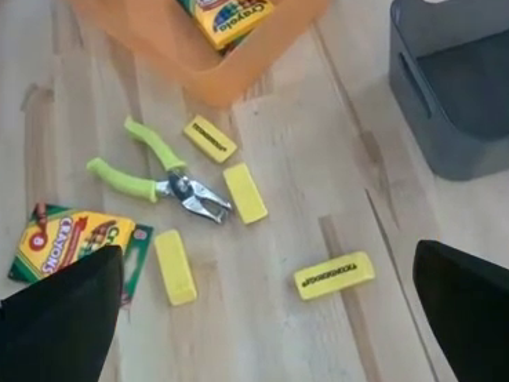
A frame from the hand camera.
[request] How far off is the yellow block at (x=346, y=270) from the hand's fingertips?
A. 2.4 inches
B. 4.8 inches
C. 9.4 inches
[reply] C.
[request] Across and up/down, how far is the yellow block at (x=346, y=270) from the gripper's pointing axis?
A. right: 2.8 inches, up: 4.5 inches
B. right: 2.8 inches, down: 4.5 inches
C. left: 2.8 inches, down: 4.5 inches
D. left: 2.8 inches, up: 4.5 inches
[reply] B.
